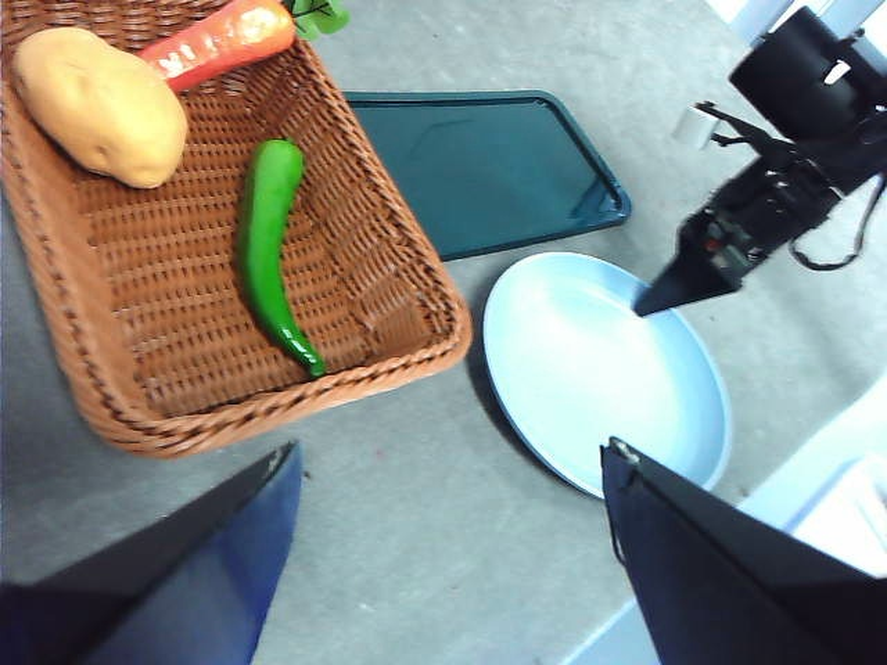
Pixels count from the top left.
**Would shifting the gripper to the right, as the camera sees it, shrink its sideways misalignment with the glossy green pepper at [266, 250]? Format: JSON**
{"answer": "no"}

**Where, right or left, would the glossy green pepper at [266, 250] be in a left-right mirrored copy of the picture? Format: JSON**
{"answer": "right"}

